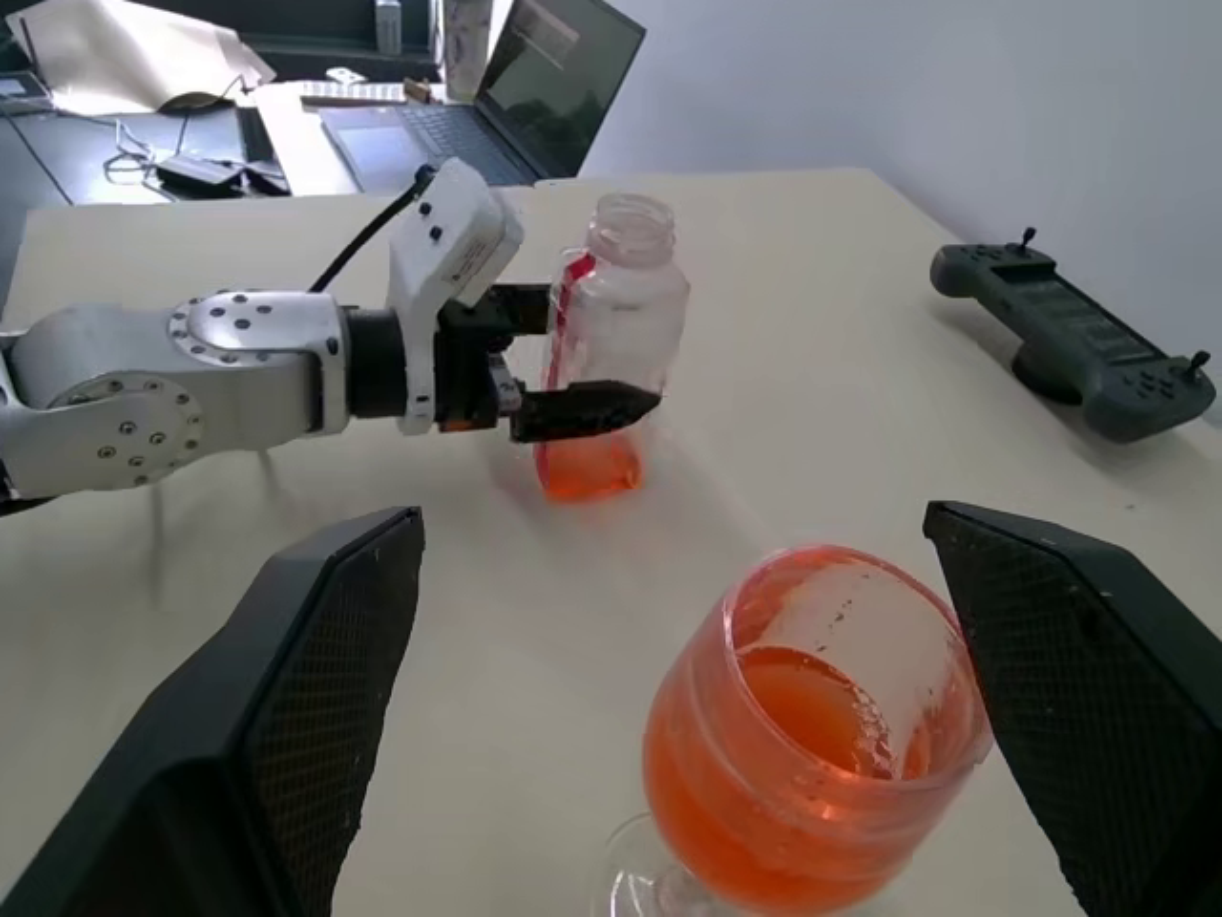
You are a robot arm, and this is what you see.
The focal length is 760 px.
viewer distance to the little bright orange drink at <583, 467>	39.7 centimetres
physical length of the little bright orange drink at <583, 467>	5.6 centimetres
